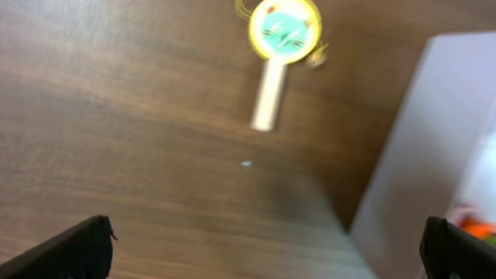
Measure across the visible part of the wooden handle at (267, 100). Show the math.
Actual size ~ 5.4 cm
Edges: (261, 130), (277, 58)
Size in pixels = sqrt((277 - 261)**2 + (130 - 58)**2) = 74 px
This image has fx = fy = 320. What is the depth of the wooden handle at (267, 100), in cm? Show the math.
Depth = focal length * actual size / size in pixels = 320 * 5.4 / 74 = 23.4 cm
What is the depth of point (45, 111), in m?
0.23
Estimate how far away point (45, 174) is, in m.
0.24
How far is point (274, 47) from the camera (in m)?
0.24
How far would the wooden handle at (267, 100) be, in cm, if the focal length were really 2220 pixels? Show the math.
Depth = focal length * actual size / size in pixels = 2220 * 5.4 / 74 = 162.0 cm
